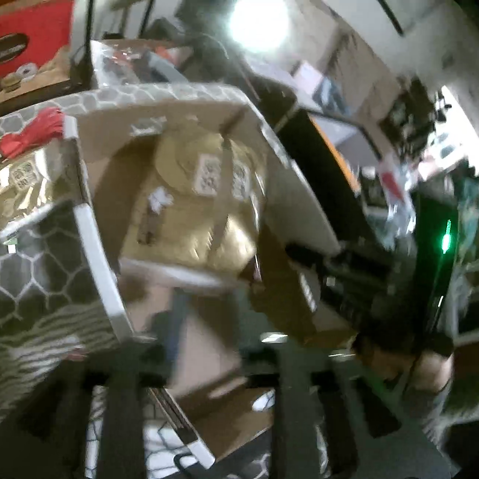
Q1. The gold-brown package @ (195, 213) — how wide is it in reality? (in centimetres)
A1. Somewhere near 7.8 centimetres.

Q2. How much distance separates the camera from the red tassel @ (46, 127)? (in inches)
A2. Roughly 5.8 inches.

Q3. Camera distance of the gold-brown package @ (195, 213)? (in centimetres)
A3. Roughly 13.4 centimetres from the viewpoint.

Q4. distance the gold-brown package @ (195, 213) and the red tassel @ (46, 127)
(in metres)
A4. It's about 0.162 metres.

